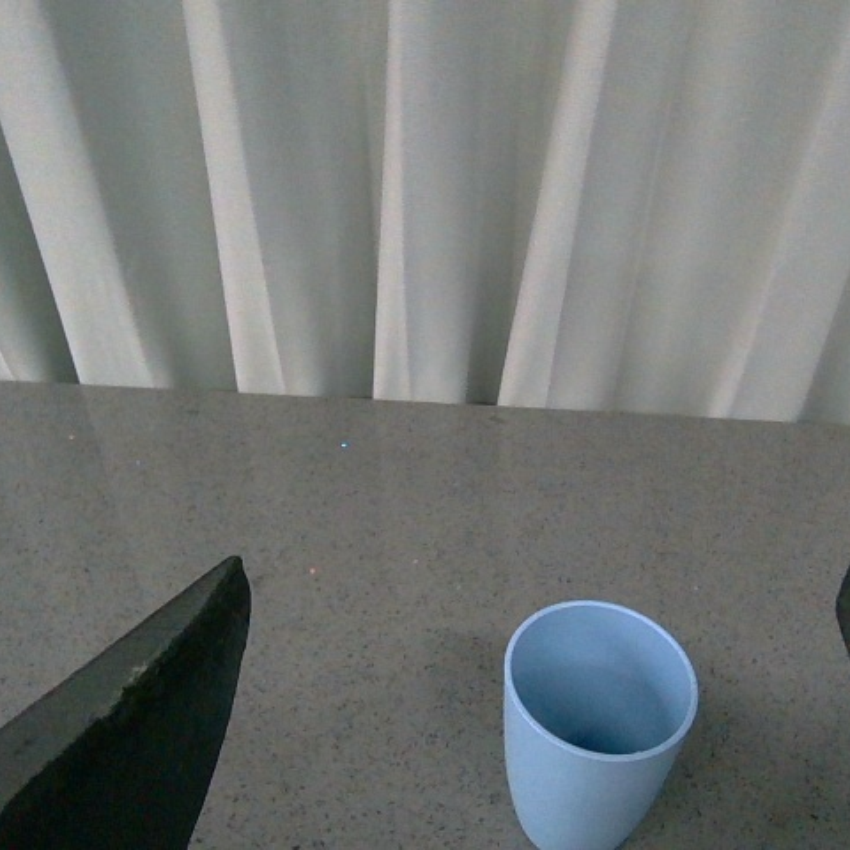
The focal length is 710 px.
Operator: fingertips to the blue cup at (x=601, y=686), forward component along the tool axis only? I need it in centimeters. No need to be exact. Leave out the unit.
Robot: 16
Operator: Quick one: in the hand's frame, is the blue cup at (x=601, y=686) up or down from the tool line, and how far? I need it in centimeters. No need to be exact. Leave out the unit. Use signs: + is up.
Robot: -21
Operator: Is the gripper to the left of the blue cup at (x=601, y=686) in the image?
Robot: Yes
